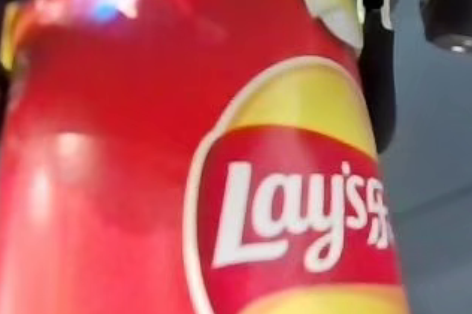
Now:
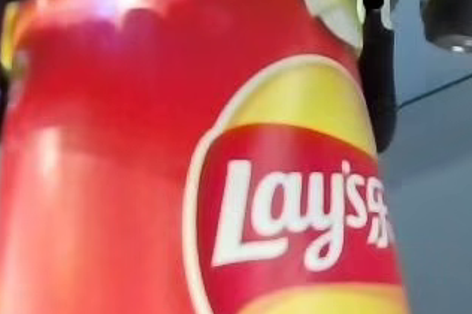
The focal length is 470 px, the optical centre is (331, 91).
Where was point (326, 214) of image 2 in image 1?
on the gripper
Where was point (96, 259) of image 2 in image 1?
moved
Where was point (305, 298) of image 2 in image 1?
moved
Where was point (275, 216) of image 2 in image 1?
moved
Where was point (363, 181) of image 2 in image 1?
on the gripper
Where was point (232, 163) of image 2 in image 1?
moved
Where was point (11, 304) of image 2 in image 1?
on the gripper
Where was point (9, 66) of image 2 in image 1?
moved
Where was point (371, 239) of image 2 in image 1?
on the gripper
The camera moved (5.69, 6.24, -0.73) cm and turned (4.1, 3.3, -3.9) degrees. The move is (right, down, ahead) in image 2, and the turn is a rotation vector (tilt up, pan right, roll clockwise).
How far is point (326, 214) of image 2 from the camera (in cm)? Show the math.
Same point in image 1: it moves with the camera, so can't triangulate
Depth by eye ≈ 7.6 cm
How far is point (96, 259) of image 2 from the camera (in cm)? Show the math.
Same point in image 1: it moved, so can't triangulate
Depth by eye ≈ 6.6 cm
